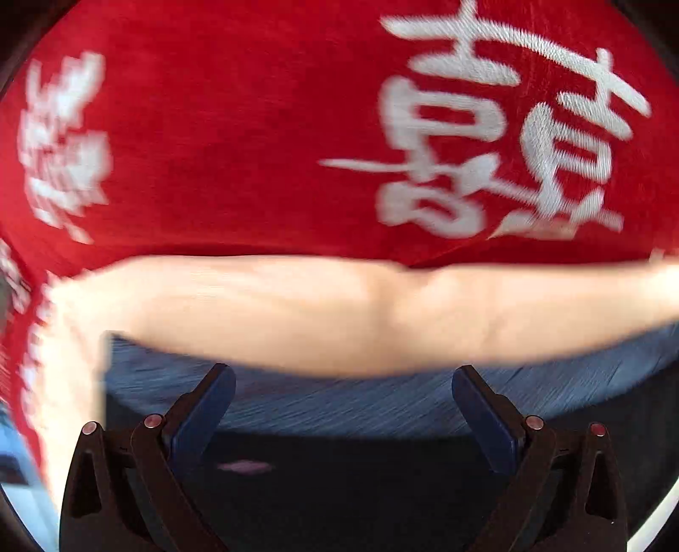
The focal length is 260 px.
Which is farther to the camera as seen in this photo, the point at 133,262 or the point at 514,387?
the point at 133,262

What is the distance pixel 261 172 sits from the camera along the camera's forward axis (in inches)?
4.24

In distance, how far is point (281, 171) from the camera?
4.26 inches

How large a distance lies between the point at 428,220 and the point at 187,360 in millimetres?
160

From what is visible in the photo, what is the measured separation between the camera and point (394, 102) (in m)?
0.082

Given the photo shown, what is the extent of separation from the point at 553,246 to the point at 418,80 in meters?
0.116

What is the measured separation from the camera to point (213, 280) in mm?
150

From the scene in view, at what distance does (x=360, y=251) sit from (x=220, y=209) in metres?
0.082

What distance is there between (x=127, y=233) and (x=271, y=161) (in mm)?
127

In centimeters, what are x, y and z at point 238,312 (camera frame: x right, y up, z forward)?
(-6.1, -1.5, 14.3)

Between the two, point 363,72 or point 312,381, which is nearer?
point 363,72

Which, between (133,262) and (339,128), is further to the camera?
(133,262)

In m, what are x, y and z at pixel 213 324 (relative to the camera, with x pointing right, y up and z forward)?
(-0.077, -0.022, 0.141)

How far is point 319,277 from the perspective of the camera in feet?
0.486

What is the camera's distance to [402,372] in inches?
4.99

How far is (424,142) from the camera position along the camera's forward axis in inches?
3.75

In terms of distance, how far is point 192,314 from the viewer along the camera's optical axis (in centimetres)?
14.4

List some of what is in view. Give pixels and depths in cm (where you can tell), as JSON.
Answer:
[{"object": "red blanket", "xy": [212, 149], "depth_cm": 9.4}, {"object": "cream cloth", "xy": [340, 310], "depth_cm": 14.1}, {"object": "folded dark pants", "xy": [361, 488]}]
